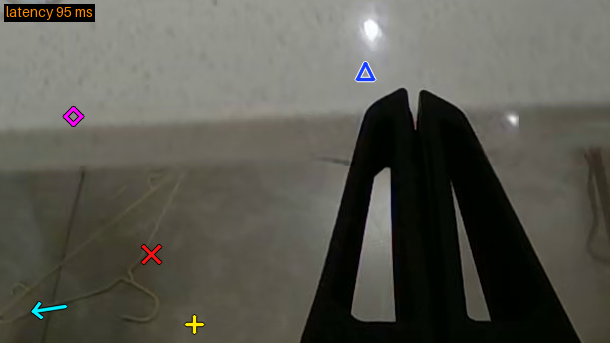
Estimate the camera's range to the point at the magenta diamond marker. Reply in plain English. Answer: The range from the camera to the point at the magenta diamond marker is 0.305 meters.
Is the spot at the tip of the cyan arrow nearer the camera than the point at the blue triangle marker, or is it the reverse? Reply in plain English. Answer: Depth-wise, of the spot at the tip of the cyan arrow and the point at the blue triangle marker, the nearer is the point at the blue triangle marker.
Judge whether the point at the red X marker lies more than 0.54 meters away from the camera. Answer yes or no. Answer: yes
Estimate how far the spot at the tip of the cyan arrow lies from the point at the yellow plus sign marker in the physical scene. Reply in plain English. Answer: The distance separating the point at the yellow plus sign marker and the spot at the tip of the cyan arrow is roughly 0.293 meters.
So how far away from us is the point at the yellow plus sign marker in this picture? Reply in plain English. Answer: By my estimate, the point at the yellow plus sign marker is 1.182 meters from the camera.
